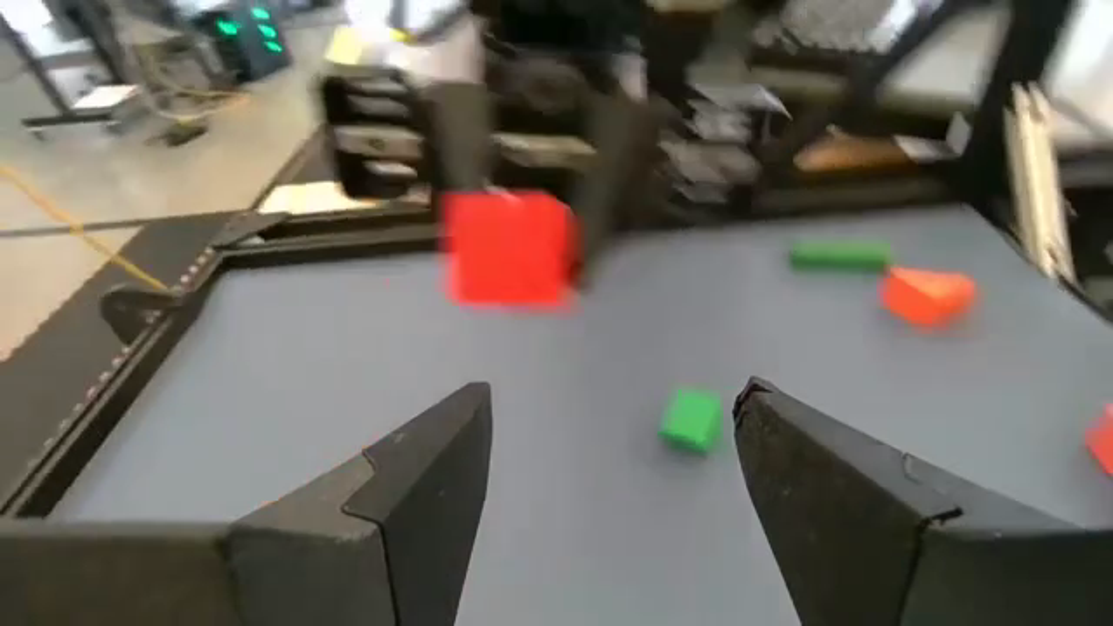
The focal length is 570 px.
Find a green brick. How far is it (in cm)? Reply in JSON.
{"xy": [818, 254], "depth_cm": 47.2}
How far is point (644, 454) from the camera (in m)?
0.356
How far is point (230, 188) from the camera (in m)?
2.968
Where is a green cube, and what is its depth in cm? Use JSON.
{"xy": [693, 416], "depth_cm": 34.9}
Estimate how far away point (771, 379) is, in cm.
39.0
